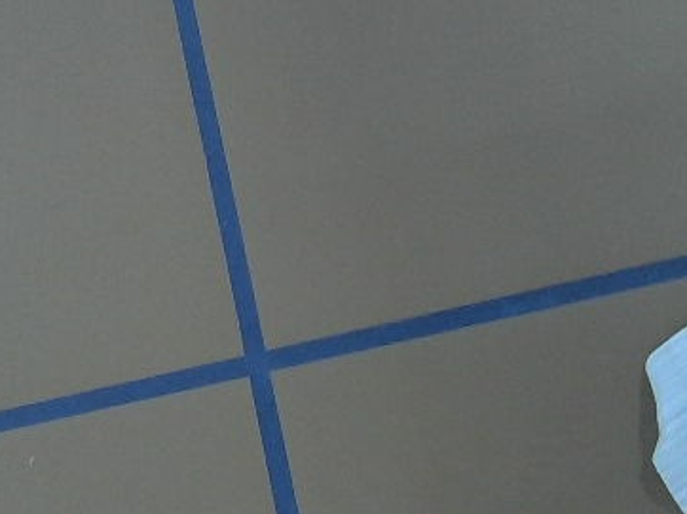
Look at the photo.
Operator: From the camera, how far is the surface at (541, 91)?
Robot: 16.8 inches
Operator: what depth is the surface at (160, 198) at
Robot: 16.6 inches
Operator: What's the distance to the surface at (145, 213) from the camera position?
Robot: 16.6 inches
